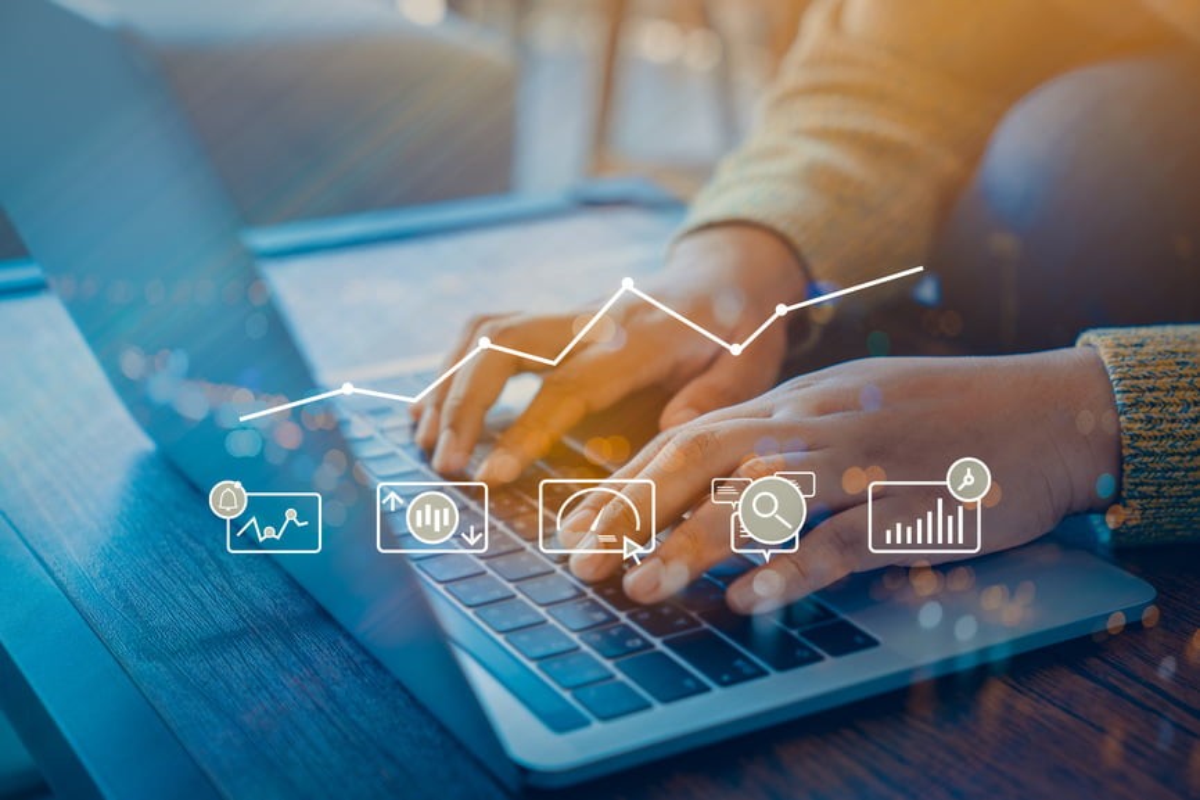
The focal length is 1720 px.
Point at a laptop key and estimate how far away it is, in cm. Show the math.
Position in the image: (764, 639)
Endpoints: (703, 614), (815, 663)
Apparent span = √((815 − 703)² + (663 − 614)²) = 122 px
Real span ≈ 4.0 cm
Depth = focal length × real span / apparent span = 1720 × 4.0 / 122 = 56.4 cm
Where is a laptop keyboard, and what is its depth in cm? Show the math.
Position in the image: (579, 613)
Endpoints: (347, 438), (870, 646)
Apparent span = √((870 − 347)² + (646 − 438)²) = 563 px
Real span ≈ 18.6 cm
Depth = focal length × real span / apparent span = 1720 × 18.6 / 563 = 56.8 cm
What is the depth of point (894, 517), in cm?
61.0
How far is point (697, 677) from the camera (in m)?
0.541
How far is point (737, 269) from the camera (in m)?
0.805
